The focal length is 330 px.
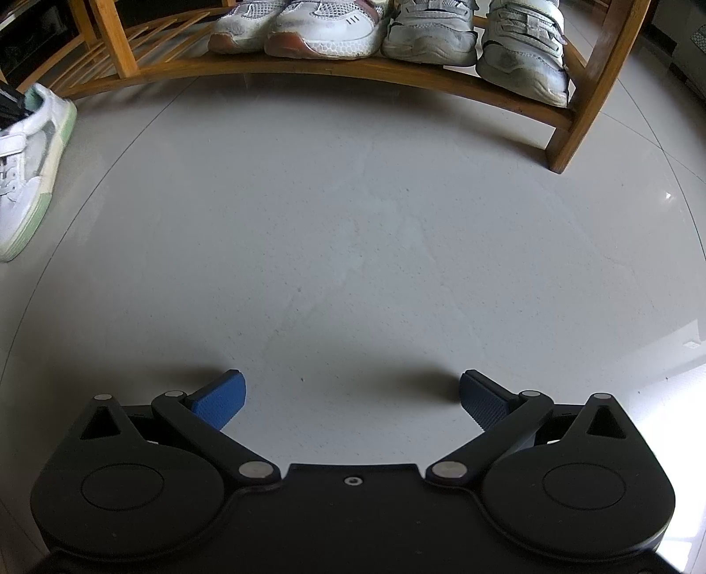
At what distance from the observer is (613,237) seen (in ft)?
0.669

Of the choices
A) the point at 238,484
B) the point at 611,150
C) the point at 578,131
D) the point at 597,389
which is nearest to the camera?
the point at 238,484

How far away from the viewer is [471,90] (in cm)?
19.3

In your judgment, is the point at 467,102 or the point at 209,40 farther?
the point at 467,102

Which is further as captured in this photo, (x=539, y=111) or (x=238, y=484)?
(x=539, y=111)

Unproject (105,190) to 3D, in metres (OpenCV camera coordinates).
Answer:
(-0.216, -0.087, 0.213)

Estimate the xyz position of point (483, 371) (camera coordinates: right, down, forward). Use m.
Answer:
(0.067, 0.042, 0.162)

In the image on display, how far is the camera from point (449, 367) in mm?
163

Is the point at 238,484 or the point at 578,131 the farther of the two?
the point at 578,131

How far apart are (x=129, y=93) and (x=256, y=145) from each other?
25.7 centimetres

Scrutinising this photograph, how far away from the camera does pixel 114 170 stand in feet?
0.734

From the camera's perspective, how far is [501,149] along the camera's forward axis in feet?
0.768

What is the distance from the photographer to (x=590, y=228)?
0.206 m

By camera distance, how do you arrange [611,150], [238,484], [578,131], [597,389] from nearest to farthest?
[238,484]
[597,389]
[578,131]
[611,150]

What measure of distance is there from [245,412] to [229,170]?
0.547 feet

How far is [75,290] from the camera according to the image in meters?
0.175

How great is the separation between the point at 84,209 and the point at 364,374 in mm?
268

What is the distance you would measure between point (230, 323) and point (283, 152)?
13.2 centimetres

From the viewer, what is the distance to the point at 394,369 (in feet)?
0.532

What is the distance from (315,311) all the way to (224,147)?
0.520ft

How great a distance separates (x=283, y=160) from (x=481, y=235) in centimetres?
14.6

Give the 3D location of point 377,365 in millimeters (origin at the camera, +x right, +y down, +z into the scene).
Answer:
(10, 37, 163)

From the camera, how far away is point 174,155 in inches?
8.91
